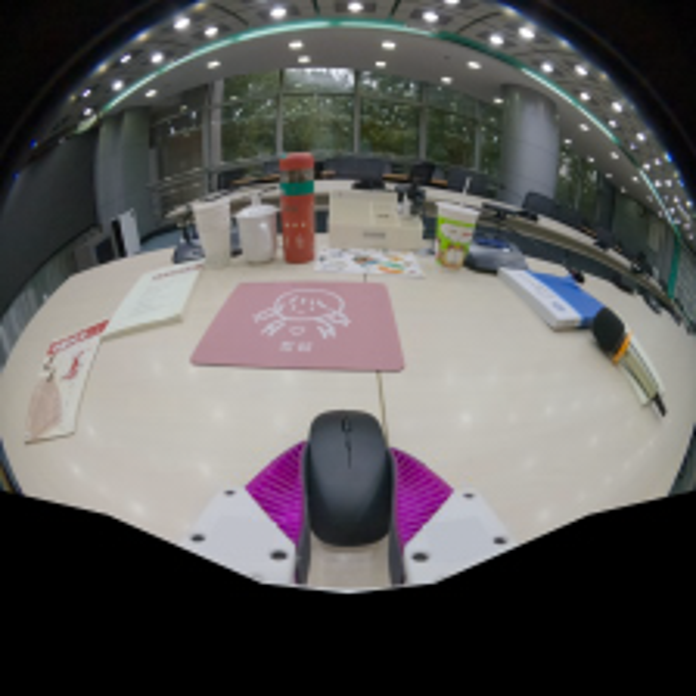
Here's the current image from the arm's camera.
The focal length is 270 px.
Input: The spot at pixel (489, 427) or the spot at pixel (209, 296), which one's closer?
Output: The spot at pixel (489, 427)
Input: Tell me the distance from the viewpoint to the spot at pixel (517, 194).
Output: 114.0 inches
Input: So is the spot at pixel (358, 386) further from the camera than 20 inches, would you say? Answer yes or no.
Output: No
